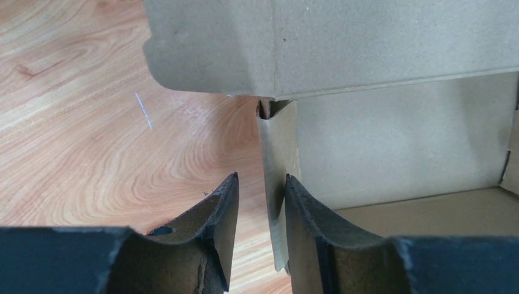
What's the depth to the box at column 386, row 76? Tell me briefly.
That's 113 millimeters.
Sideways, where's the box at column 386, row 76 compared to the fingertips? Tell me briefly.
It's 54 millimeters to the right.
